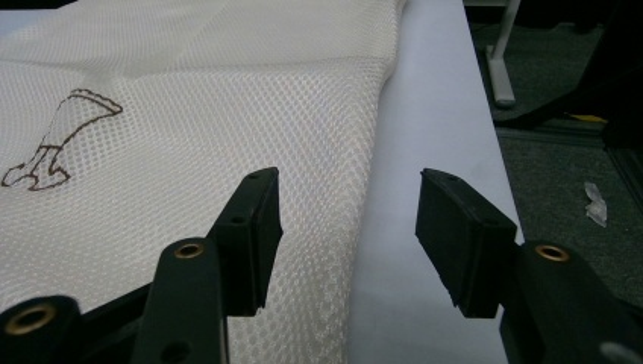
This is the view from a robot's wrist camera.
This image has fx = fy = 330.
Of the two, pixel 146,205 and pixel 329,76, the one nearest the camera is pixel 146,205.
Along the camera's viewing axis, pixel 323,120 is 194 mm out.
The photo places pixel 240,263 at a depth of 74 mm.
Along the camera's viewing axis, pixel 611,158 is 1118 mm out.
